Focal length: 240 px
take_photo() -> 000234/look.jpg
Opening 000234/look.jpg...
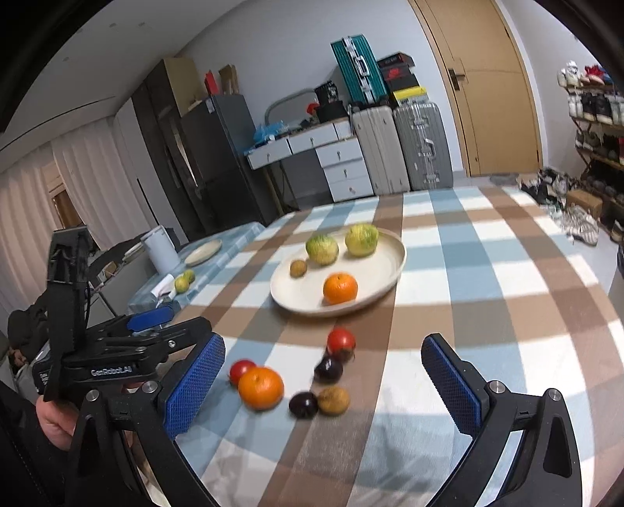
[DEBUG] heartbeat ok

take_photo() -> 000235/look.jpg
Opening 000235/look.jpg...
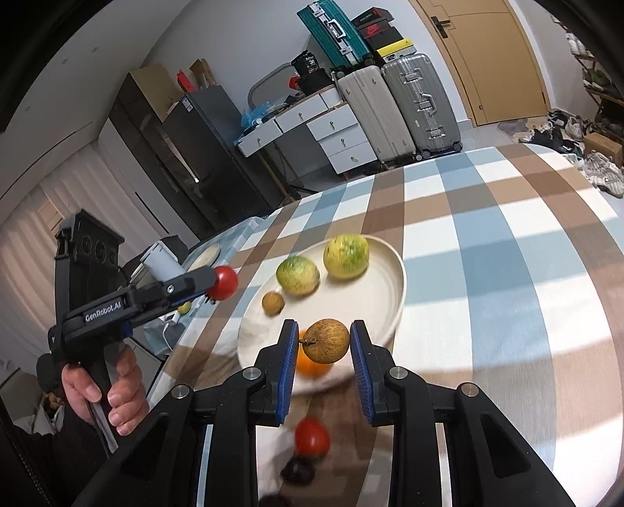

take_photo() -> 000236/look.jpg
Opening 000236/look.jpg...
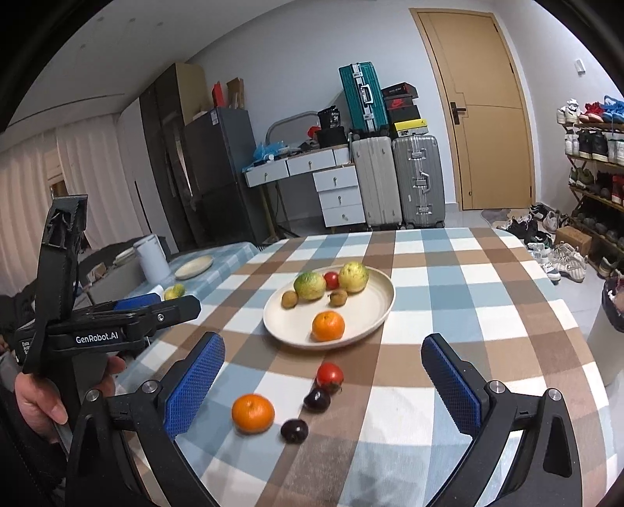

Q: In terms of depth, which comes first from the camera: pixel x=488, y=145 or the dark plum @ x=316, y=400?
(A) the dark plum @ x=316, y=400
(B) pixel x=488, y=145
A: (A)
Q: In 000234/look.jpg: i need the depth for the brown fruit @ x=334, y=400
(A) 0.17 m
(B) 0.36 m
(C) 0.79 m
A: (A)
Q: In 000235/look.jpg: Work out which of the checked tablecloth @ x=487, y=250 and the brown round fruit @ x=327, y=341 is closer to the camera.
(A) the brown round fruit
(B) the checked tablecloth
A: (A)
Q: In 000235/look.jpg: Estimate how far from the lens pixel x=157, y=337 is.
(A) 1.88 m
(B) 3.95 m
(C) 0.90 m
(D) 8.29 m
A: (C)
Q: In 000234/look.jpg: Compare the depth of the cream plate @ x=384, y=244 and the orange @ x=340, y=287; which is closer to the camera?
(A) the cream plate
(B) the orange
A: (B)
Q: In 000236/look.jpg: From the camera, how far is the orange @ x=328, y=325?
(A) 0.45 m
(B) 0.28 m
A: (B)
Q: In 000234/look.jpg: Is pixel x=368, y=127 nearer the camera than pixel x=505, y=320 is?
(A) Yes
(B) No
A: (B)
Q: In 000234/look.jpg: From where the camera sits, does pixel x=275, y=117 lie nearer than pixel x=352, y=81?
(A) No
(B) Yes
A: (A)
